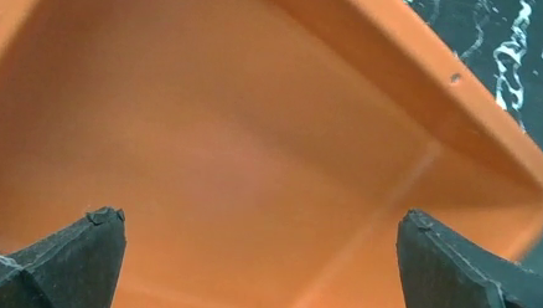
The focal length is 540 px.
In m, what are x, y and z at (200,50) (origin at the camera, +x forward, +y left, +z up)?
(0.301, 0.040, 0.058)

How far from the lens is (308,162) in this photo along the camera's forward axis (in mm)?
388

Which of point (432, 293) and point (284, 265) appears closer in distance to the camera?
point (432, 293)

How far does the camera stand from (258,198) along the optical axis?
0.39m

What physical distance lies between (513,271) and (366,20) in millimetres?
148

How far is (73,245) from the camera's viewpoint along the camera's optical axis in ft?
0.38

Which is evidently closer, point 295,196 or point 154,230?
point 154,230

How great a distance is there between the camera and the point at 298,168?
1.276ft

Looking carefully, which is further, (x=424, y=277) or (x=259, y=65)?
(x=259, y=65)

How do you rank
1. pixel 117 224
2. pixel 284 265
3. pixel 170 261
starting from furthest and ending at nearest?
1. pixel 284 265
2. pixel 170 261
3. pixel 117 224

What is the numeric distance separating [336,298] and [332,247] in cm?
4.7

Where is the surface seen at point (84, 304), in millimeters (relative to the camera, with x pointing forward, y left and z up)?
(121, 42, -34)

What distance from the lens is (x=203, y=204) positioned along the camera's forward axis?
0.38 m

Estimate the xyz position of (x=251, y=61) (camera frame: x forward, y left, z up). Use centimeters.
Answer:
(32.1, 1.2, 5.5)

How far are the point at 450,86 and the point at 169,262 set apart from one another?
243 millimetres

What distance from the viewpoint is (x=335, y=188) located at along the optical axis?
411 millimetres

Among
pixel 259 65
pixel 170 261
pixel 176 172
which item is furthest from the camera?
pixel 170 261

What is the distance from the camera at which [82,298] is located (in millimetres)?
119

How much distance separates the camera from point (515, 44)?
0.56 m

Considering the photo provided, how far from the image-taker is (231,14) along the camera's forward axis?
0.954 ft

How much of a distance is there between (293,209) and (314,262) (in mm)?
64

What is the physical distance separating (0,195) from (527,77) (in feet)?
1.61

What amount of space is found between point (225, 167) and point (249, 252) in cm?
8.8
